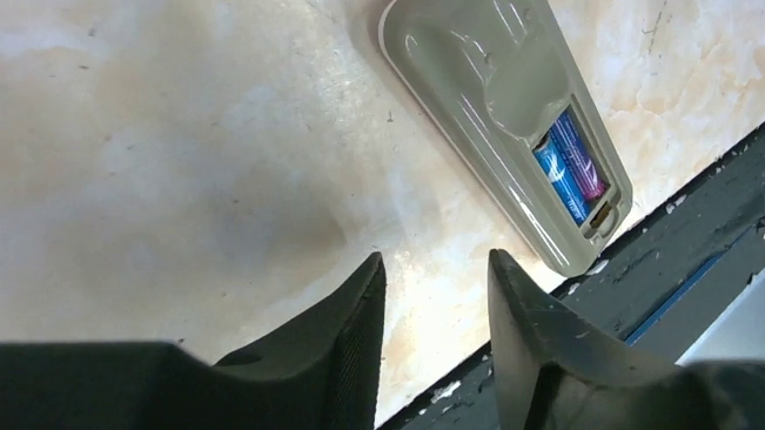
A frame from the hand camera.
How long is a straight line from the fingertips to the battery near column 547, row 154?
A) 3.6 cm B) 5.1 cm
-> B)
